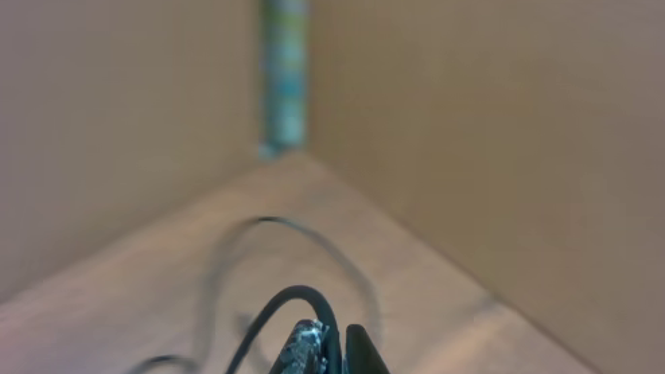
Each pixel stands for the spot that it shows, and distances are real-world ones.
Input: So how far is pixel (547, 168) from pixel (240, 361)?
Output: approx. 37.4cm
Input: Can you tell how far pixel (260, 108) is from the camera?
Output: approx. 63.3cm
Input: Could you estimate how far pixel (240, 361) is from the camera?
Output: approx. 47.1cm
Input: what depth is pixel (273, 62) at
Output: approx. 60.5cm
Input: For pixel (504, 331) and pixel (343, 174), which is farther from the camera?
Output: pixel (343, 174)
Input: What's the camera's distance to pixel (547, 168)?
Output: approx. 42.0cm
Input: Estimate the distance between the camera and pixel (51, 244).
Output: approx. 50.9cm
